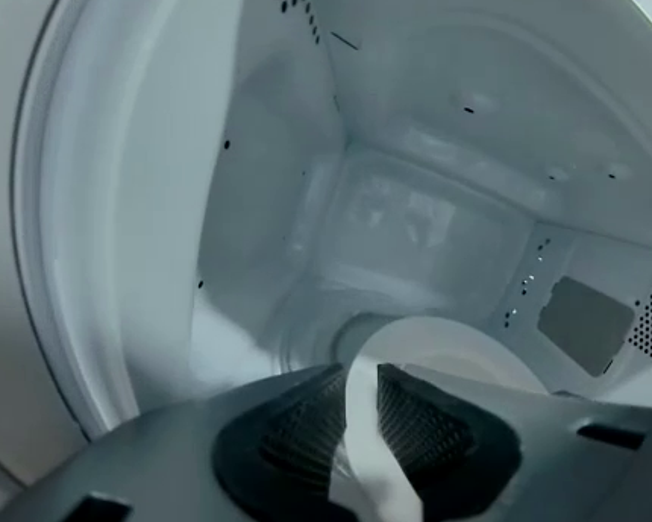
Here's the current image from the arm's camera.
Along the viewing direction, how far away is the white plate seen at (x=449, y=342) (cm)? Reply in plain English.
Answer: I'd say 13.1 centimetres.
Depth check: which is nearer the camera, pixel (x=548, y=290) or pixel (x=499, y=245)? Reply in plain English.
Answer: The closer one is pixel (x=548, y=290).
Tell me the distance from the camera to pixel (x=482, y=308). Answer in cm. Reply in plain English.
Answer: About 27.3 centimetres from the camera.
What is the distance between the white plate seen at (x=449, y=342) and pixel (x=548, y=290), measured point to point (cm)? Reply in plain English.
Answer: Looks like 18.4 centimetres.
For this image, determine the depth of pixel (x=539, y=334). Answer in cm. Reply in plain English.
Answer: About 18.5 centimetres.
Which one is more distant from the lens: pixel (x=420, y=323) or pixel (x=379, y=319)? Reply in plain English.
Answer: Looks like pixel (x=379, y=319).
